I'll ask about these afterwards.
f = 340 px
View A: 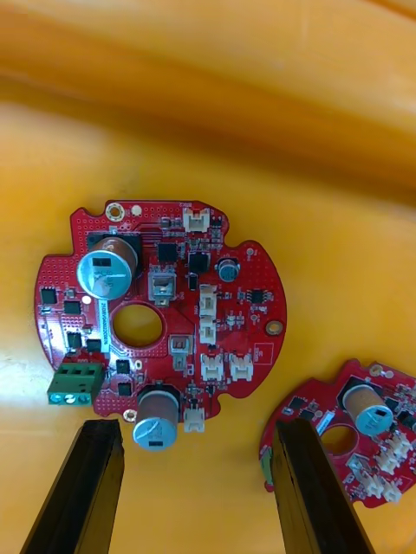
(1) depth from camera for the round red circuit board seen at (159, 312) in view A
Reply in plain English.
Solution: The depth is 4.8 inches.
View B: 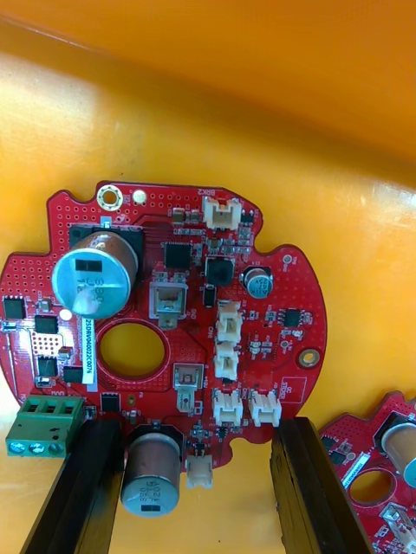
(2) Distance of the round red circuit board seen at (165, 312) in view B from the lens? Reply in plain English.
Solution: It's 3.5 inches away.
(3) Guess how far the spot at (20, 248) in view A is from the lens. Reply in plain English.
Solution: The camera is 4.5 inches from the spot at (20, 248) in view A.
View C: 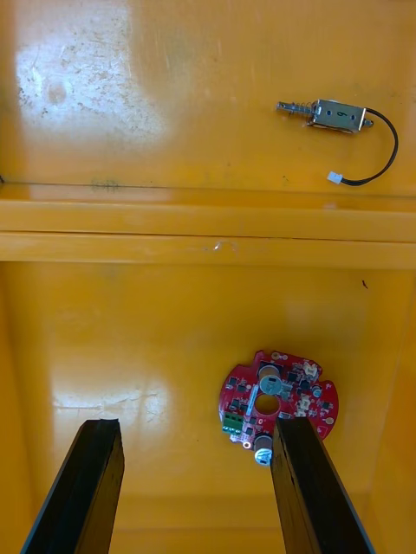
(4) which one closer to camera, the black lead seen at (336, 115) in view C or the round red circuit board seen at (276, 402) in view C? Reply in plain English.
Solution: The nearer one is the black lead.
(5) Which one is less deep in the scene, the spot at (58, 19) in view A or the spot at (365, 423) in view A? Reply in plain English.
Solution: the spot at (58, 19) in view A
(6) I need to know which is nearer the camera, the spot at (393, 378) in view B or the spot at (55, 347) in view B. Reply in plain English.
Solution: The closer one is the spot at (55, 347) in view B.
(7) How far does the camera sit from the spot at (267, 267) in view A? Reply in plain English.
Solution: Roughly 4.6 inches from the viewpoint.
